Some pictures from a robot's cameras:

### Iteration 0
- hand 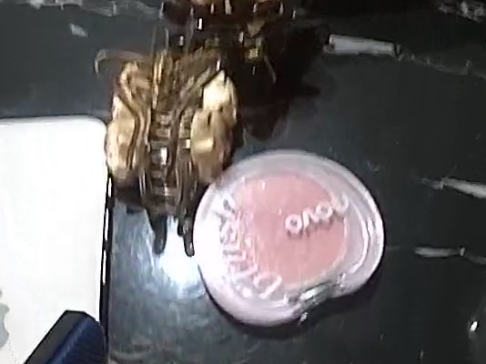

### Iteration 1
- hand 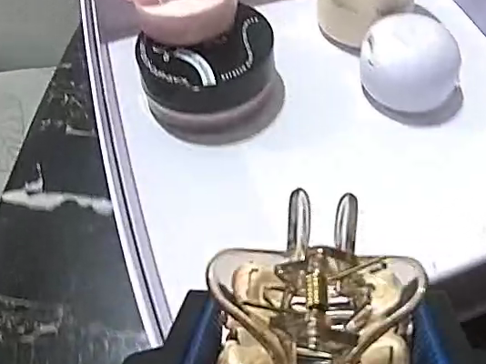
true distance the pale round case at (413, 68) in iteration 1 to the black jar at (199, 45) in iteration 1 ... 101 millimeters
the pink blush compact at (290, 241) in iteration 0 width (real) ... 57 millimeters
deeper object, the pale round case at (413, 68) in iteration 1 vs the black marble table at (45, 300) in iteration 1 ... the pale round case
